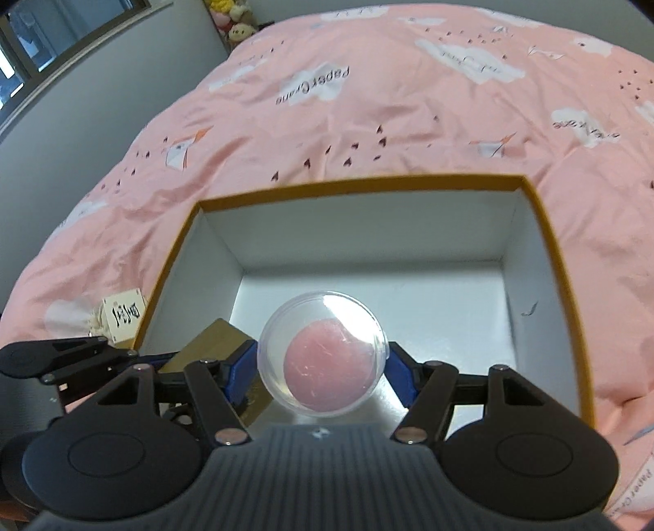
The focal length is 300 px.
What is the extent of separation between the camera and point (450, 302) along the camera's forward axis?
28.1 centimetres

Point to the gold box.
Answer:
[213, 347]

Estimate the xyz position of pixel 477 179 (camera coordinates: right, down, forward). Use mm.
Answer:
(121, -75, 213)

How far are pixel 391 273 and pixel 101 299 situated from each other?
1.252 feet

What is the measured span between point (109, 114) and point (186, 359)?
160.9 centimetres

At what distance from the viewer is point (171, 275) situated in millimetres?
239

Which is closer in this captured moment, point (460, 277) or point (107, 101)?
point (460, 277)

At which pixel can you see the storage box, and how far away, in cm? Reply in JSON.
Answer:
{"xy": [360, 183], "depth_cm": 23.8}

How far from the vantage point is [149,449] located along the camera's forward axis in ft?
0.156

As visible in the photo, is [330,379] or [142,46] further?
[142,46]

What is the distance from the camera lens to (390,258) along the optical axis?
31.0 centimetres

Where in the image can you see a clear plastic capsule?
(322, 351)

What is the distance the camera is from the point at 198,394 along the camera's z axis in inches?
2.82

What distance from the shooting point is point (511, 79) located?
436 millimetres

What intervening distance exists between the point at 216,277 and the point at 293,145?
0.758 ft

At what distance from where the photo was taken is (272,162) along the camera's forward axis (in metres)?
0.391

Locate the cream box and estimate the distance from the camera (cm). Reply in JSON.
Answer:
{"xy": [124, 316], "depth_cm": 33.2}

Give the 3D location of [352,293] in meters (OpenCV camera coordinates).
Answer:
(0.030, 0.019, 0.313)

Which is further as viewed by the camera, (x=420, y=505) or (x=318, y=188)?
(x=318, y=188)

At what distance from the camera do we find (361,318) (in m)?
0.132

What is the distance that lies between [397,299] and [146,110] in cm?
170.8
